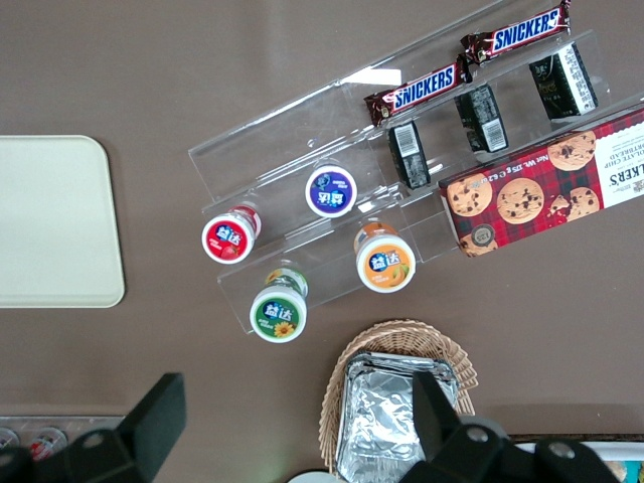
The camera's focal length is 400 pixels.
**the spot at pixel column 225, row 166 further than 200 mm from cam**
Yes.

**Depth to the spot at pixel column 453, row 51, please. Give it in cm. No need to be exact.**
Approx. 53 cm.

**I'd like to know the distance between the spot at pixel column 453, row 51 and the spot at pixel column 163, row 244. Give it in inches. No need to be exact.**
Approx. 19 in.

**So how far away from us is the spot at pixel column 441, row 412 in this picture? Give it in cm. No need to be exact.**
Approx. 11 cm.

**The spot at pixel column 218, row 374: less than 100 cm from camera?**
Yes.

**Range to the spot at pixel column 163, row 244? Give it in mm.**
Approx. 588 mm.

